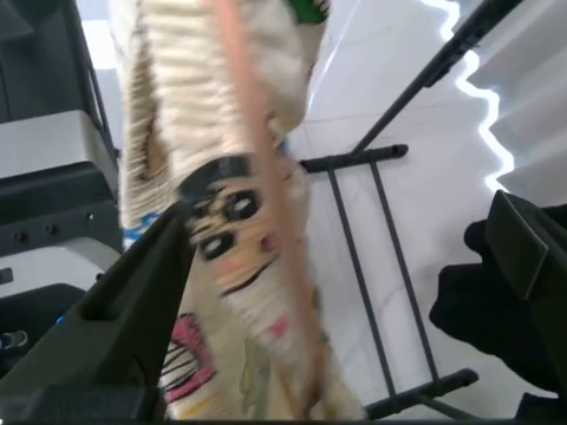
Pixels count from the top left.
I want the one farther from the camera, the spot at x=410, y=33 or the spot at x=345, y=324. The spot at x=410, y=33.
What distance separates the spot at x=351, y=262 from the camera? 113.1 centimetres.
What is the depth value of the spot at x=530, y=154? 110.2 centimetres.
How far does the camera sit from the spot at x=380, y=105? 122.4 centimetres.
